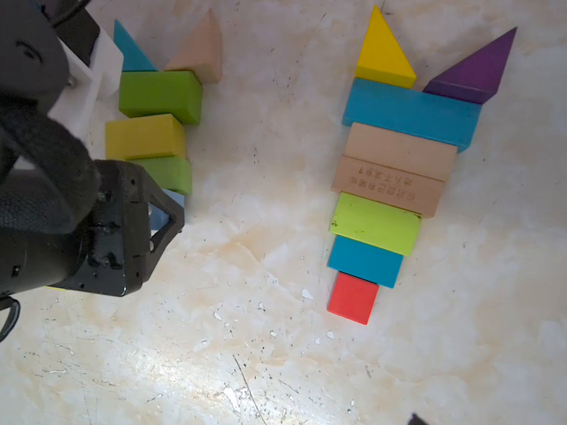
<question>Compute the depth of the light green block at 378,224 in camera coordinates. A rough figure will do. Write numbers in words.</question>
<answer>Ten inches.</answer>
